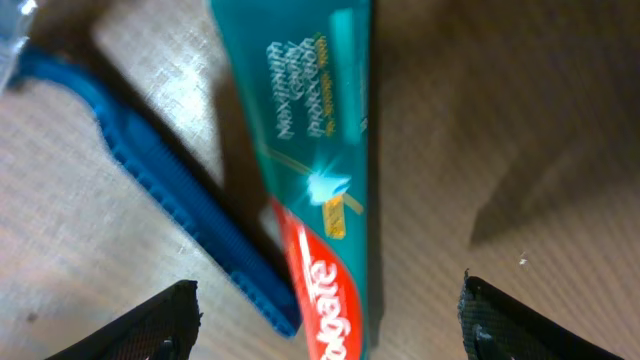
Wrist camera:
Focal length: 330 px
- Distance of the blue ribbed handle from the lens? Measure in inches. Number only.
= 3.3
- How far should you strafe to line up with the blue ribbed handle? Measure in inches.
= left by 1.8
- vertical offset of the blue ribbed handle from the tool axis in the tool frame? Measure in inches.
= up by 1.7
